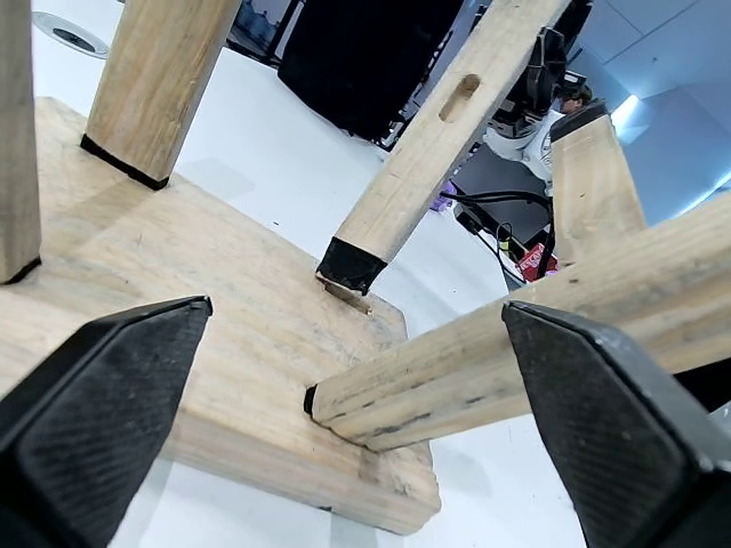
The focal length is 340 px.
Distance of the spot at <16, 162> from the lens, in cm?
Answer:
The depth is 8.7 cm.
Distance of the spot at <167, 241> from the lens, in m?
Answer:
It's about 0.157 m away.
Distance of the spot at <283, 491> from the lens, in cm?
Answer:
It's about 13.3 cm away.
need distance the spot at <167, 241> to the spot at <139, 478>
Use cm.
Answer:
The distance is about 11.6 cm.
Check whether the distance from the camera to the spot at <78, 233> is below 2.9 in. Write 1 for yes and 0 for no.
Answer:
0
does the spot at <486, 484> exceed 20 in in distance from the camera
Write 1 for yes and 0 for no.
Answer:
0
